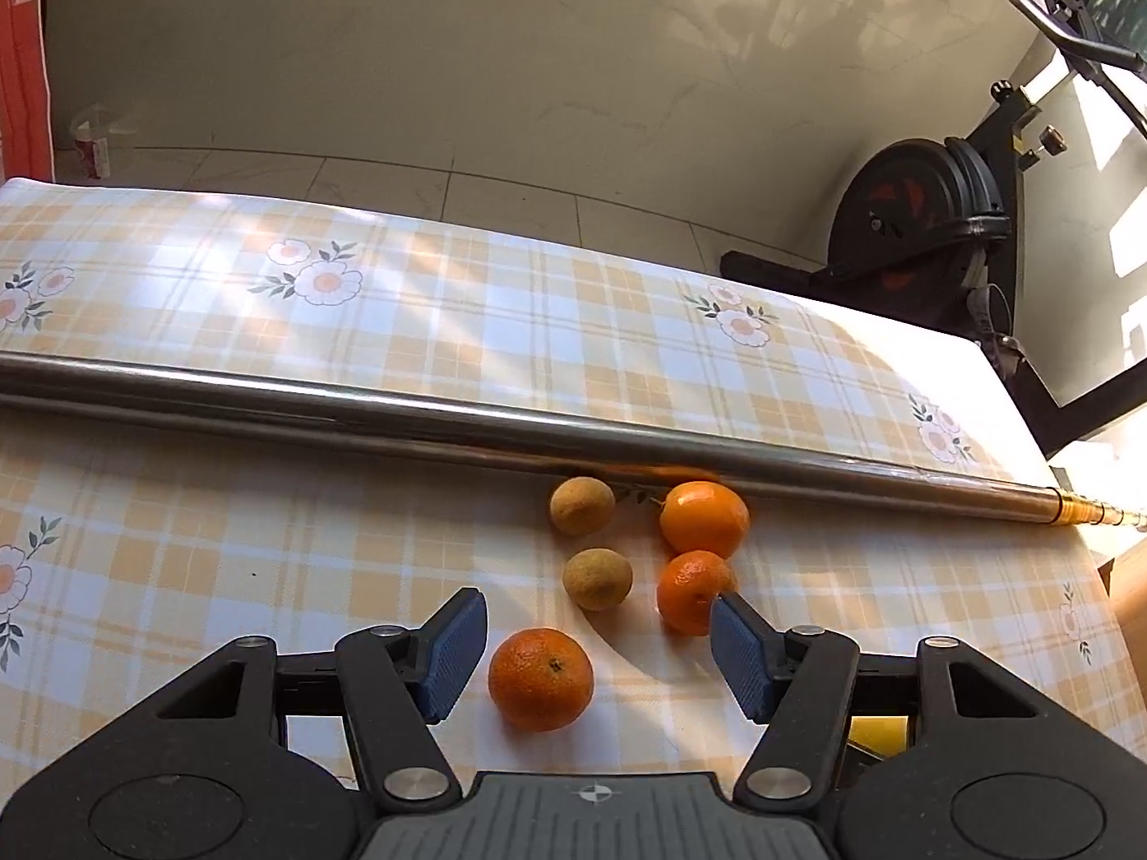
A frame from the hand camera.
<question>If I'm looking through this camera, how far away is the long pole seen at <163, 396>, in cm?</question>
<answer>21.2 cm</answer>
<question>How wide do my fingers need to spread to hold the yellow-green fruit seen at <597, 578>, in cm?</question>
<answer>2.7 cm</answer>
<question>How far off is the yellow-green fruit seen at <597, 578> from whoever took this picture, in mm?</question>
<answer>236 mm</answer>
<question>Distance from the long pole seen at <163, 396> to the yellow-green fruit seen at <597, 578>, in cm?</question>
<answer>19.9 cm</answer>
